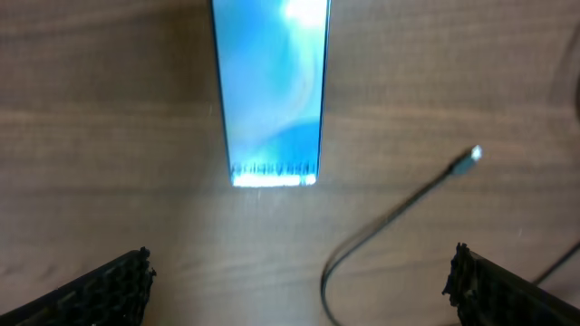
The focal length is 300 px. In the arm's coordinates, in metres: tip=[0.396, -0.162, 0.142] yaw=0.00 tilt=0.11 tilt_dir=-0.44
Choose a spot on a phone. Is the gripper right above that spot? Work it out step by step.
Phone: pixel (270, 32)
Spot straight below the gripper: (271, 116)
Offset right in the picture ~ 0.000 m
Offset up in the picture ~ 0.059 m
Picture right, in the arm's axes = (cos(yaw), sin(yaw)) = (cos(0.00), sin(0.00)) = (1.000, 0.000)
Picture up, in the arm's axes = (-sin(yaw), cos(yaw)) = (0.000, 1.000)
Move = offset right * picture right + offset up * picture up = 0.000 * (1.000, 0.000) + 0.059 * (0.000, 1.000) = (0.000, 0.059) m
Goal = tip + move = (0.396, -0.162) + (0.000, 0.059) = (0.396, -0.103) m
Distance to move = sqrt(0.000**2 + 0.059**2) = 0.059 m
Lined up (within 0.02 m)? 0.059 >= 0.02, so no
